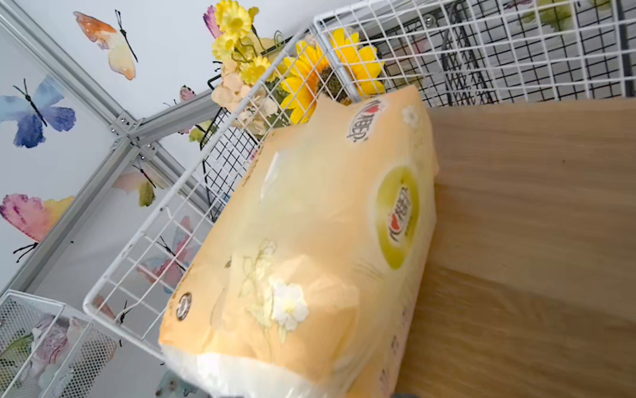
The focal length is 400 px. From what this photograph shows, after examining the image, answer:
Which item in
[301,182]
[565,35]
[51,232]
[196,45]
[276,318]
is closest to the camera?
[276,318]

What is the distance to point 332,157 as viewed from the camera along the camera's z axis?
154 millimetres

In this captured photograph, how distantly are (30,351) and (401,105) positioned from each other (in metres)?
0.615

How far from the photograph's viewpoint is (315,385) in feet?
0.369

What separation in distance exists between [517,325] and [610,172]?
0.066 meters

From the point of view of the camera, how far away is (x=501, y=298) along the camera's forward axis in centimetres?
14.4

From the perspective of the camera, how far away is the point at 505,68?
0.394 m

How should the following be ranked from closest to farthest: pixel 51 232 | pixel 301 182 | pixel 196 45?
pixel 301 182 → pixel 196 45 → pixel 51 232

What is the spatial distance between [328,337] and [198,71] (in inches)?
21.24

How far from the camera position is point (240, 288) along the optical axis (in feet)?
0.443

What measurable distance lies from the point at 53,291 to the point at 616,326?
73.1cm

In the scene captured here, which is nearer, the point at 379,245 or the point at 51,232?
the point at 379,245

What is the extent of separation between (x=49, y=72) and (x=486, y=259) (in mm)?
734

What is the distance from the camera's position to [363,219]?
13.4cm

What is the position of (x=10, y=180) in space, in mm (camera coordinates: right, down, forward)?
(-477, -27, 593)

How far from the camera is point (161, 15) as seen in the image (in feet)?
1.703

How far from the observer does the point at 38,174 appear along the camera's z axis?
24.43 inches

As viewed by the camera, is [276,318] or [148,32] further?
[148,32]

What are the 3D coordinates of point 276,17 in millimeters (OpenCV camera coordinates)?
(-50, -203, 471)

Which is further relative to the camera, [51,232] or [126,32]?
[51,232]

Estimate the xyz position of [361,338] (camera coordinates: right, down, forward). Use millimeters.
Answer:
(13, 40, 121)

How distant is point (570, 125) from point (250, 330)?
154 mm

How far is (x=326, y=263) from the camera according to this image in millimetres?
124
